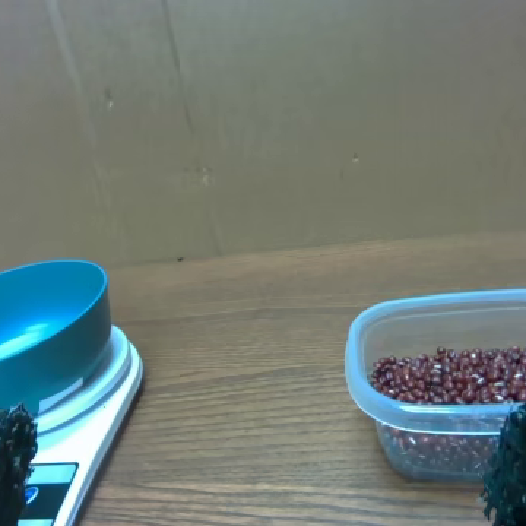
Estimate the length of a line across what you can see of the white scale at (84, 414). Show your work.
Actual size: about 5.6 cm
Edges: (40, 413), (108, 446)
Apparent size = sqrt((108 - 40)^2 + (446 - 413)^2) = 76 px
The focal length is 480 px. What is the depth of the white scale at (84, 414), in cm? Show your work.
Depth = focal length * actual size / apparent size = 480 * 5.6 / 76 = 35.4 cm
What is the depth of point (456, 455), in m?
0.260
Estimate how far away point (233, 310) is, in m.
0.516
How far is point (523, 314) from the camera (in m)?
0.329
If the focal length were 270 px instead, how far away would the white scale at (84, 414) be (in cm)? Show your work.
Depth = focal length * actual size / apparent size = 270 * 5.6 / 76 = 19.9 cm
